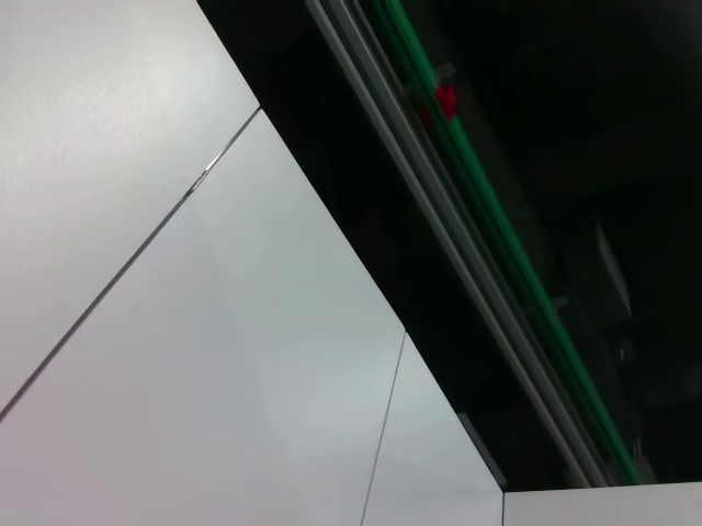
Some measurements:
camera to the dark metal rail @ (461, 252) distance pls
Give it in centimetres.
Roughly 241 cm from the viewpoint.
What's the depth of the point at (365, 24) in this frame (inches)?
That's 83 in.
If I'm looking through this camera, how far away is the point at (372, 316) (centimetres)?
Approximately 96 cm.
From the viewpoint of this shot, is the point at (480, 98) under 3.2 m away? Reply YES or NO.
YES
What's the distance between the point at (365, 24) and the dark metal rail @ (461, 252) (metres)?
0.85 m or so.
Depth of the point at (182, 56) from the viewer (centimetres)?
Its depth is about 76 cm.
